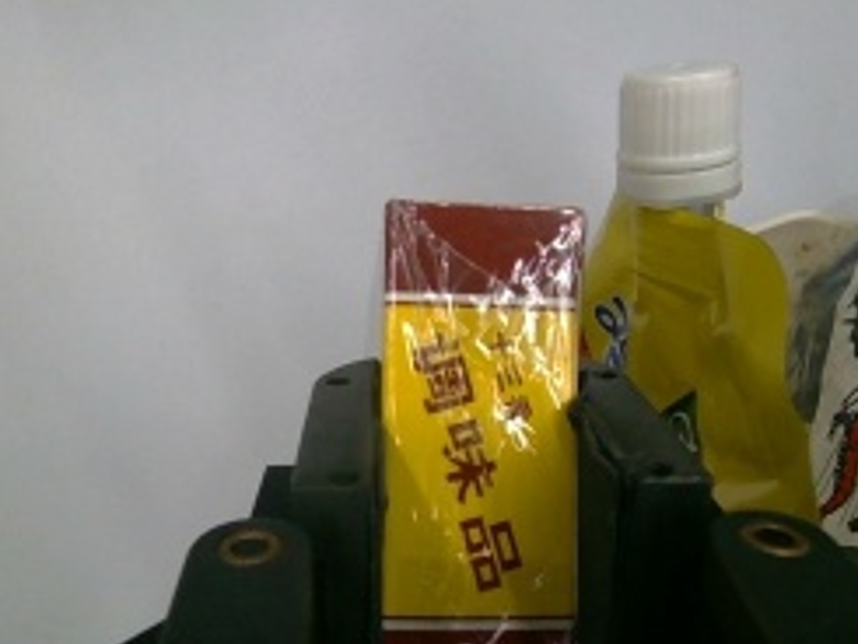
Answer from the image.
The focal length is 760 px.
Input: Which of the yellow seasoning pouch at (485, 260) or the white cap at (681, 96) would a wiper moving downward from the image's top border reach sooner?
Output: The white cap
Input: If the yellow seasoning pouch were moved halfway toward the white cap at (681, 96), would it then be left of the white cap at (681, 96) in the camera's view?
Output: Yes
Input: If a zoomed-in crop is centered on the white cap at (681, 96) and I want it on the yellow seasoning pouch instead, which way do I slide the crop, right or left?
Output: Left
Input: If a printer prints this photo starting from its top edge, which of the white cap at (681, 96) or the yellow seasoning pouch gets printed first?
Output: The white cap
